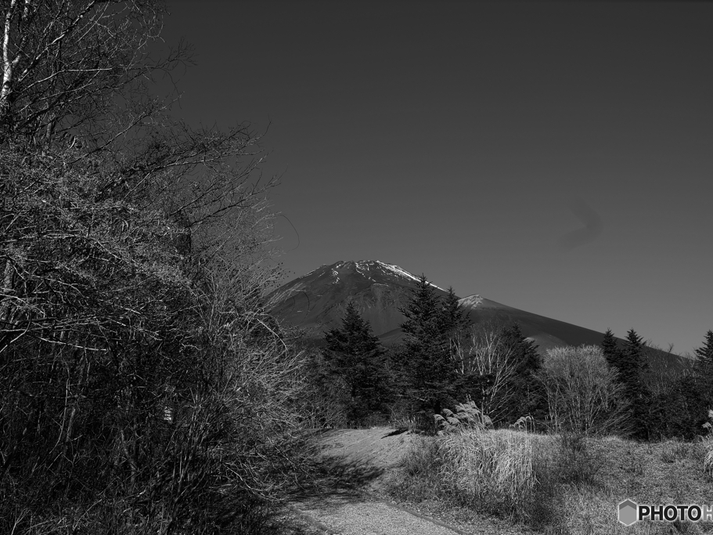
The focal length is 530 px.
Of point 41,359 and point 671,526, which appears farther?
point 671,526

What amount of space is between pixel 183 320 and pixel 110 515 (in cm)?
179

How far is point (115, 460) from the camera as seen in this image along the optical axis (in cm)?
498

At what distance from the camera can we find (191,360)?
17.4 feet

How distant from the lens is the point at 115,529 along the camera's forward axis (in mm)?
4465

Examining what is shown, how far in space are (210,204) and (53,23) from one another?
2.52 m

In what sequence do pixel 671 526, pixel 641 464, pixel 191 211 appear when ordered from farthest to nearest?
pixel 641 464 → pixel 671 526 → pixel 191 211

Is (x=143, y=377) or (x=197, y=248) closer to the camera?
(x=143, y=377)

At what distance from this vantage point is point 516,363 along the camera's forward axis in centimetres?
3779

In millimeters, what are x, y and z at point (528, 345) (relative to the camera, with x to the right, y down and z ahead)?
(13900, 6322, 43146)

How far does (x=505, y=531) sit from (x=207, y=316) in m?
6.15

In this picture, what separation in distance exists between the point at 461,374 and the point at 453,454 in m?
9.93

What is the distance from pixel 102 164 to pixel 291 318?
596cm

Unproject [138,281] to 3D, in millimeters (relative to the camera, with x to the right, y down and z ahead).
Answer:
(-1767, 114, 4310)

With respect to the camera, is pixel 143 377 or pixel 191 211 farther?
pixel 191 211

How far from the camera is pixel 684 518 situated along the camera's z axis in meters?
8.84

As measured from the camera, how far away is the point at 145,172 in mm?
5792

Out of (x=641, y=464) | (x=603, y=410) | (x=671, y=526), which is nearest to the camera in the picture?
(x=671, y=526)

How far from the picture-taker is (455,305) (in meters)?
34.7

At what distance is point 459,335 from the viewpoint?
2922 cm

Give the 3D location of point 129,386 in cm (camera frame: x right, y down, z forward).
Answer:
(-207, 109, 486)

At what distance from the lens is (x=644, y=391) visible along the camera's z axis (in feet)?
130

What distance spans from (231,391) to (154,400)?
0.77 metres
